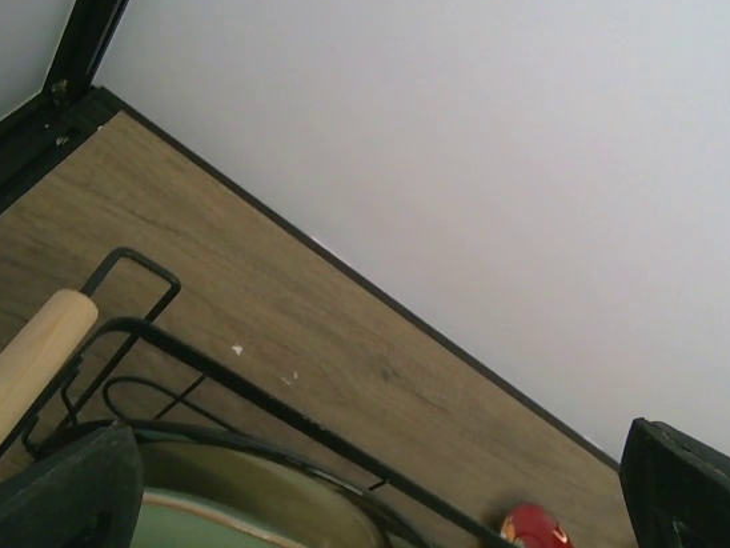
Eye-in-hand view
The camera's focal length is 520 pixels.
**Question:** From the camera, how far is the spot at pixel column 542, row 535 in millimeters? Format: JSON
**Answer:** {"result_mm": 597}

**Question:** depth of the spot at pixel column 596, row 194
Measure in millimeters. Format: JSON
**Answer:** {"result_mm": 525}

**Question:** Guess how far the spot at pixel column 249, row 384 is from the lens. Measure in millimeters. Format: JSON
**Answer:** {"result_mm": 288}

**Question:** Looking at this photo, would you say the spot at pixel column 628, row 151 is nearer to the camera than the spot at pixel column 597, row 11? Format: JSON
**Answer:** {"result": false}

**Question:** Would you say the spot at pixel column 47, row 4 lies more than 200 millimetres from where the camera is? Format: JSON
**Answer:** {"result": true}

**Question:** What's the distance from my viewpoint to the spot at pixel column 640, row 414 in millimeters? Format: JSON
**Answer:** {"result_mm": 755}

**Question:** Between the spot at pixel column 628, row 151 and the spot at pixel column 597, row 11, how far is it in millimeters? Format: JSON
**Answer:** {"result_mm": 138}

